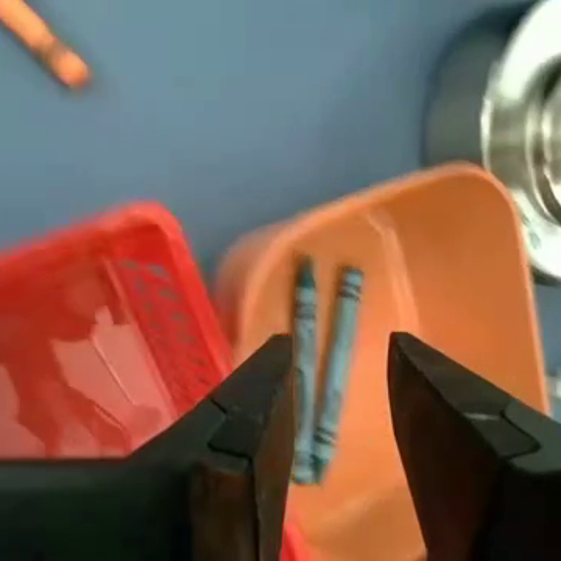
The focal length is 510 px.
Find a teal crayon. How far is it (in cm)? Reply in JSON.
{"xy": [351, 279], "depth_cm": 20.5}
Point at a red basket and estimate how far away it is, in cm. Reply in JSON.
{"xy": [39, 357], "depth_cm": 16.1}
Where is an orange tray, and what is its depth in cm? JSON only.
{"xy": [424, 228], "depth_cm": 19.9}
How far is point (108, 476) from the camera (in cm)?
3.6
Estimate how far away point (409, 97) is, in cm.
21.4
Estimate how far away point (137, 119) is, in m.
0.165
